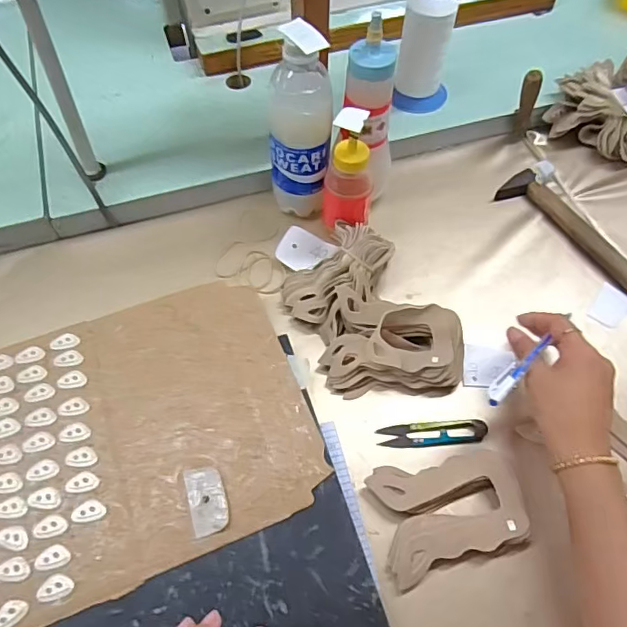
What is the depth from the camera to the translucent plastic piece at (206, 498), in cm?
41.1
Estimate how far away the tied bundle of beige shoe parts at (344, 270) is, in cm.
52.5
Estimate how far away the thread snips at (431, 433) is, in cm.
46.8
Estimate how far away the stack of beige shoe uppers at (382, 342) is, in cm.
49.5
